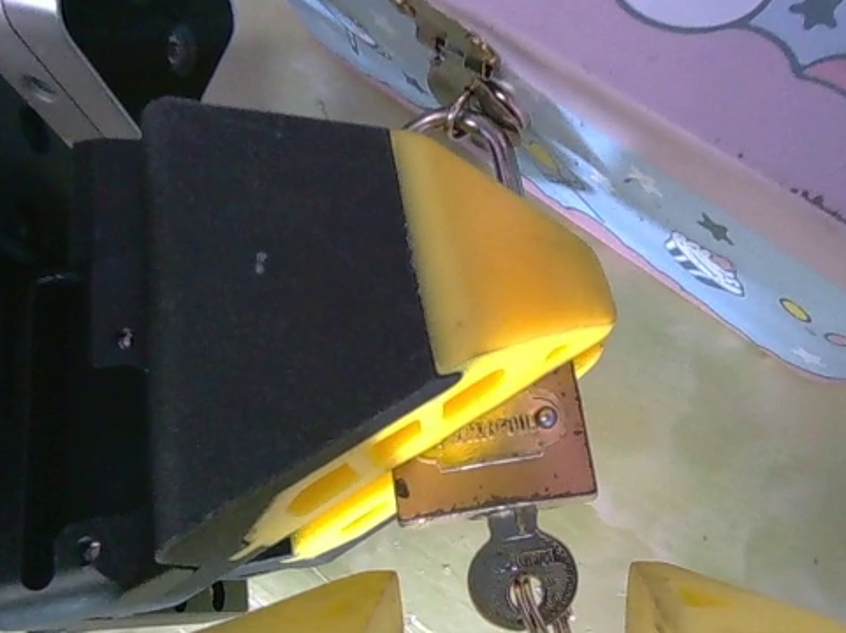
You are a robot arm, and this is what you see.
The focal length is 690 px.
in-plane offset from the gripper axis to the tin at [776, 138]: Right by 31 millimeters, up by 59 millimeters.
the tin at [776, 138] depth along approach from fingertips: 14 millimeters.
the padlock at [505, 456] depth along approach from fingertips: 15 millimeters.
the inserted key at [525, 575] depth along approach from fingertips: 6 millimeters.
